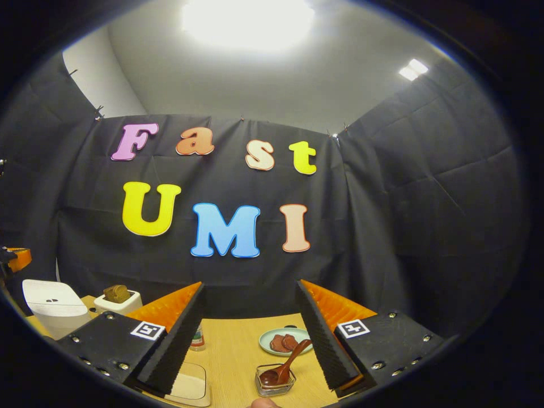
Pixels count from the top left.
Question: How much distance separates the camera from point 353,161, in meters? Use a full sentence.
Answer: The distance between the lens and point 353,161 is 1.186 m.

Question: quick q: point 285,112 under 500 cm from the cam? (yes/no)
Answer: Yes

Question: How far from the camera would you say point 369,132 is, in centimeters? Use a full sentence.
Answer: Point 369,132 has a depth from the camera of 106.2 cm.

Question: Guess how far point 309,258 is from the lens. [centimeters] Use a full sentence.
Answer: The camera is separated from point 309,258 by 96.6 cm.

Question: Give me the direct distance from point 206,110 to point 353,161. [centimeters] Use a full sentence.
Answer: The actual distance between point 206,110 and point 353,161 is close to 241.4 cm.

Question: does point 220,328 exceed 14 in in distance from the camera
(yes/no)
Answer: Yes

